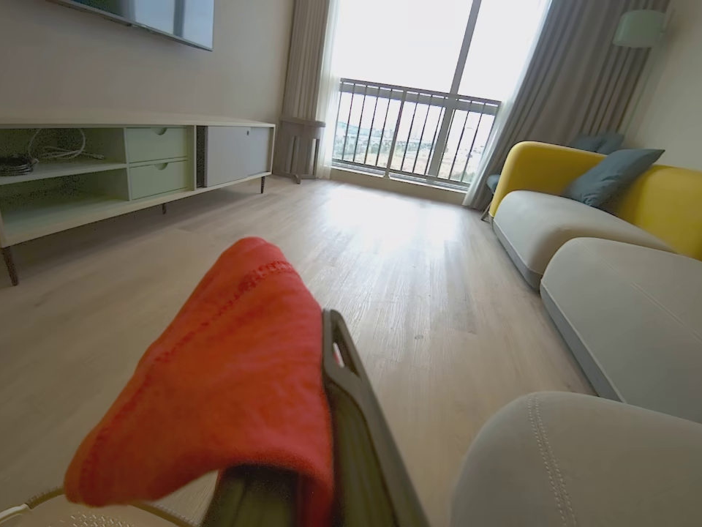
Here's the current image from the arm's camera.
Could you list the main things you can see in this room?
I can see a sofa with cushions, a low cabinet, a wall-mounted screen, curtains, a large window with a railing, a lamp and a piece of red cloth held by the gripper.
Determine whether the low cabinet seen at (65, 168) is positioned at a distance of less than 50 centimetres from the camera.
No.
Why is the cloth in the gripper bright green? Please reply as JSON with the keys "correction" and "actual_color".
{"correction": "The cloth in the gripper is not green.", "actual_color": "red-orange"}
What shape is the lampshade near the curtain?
Roughly cylindrical
What's the z-distance of point (47, 291) from the camera? Roughly is fine. Say it as you would aloud.
One hundred six centimetres.
If you measured straight from the low cabinet seen at (65, 168) to the yellow-backed sofa seen at (651, 219) with a ruler, what would you get? Roughly is fine. Say it as you would aloud.
Two hundred fifty-six centimetres.
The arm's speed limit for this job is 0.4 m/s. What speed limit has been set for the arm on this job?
The arm's speed limit is set to 0.4 m/s.
